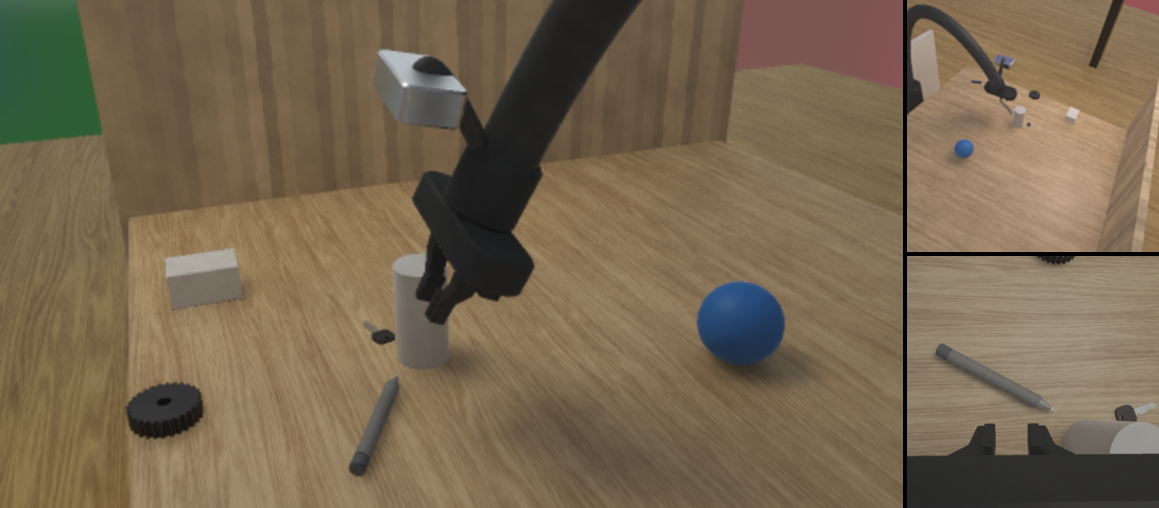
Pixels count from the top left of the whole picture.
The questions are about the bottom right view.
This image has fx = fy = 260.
The key or the cylinder: which one is nearer the fingertips?
=> the cylinder
Still short of the marker after the jaws advance 40 mm straight ahead? True or false?
=> true
Measure the sideways offset of the marker from the jaws. Give it in millimetres.
=> left by 16 mm
How much higher or lower than the tool line is the marker, as seen by the wrist camera (millimetres)?
=> up by 7 mm
